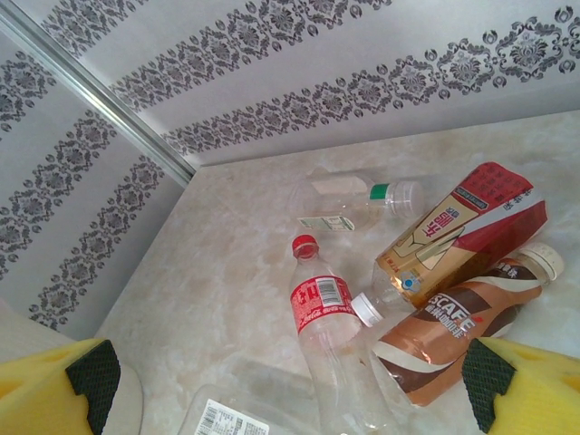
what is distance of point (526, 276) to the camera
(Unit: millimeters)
273 millimeters.

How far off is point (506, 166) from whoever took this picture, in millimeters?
378 millimeters.

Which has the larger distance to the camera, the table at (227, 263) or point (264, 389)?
The table at (227, 263).

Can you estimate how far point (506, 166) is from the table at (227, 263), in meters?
0.394 meters.

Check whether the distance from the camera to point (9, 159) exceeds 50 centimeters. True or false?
True.

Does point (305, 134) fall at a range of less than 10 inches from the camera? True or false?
False.

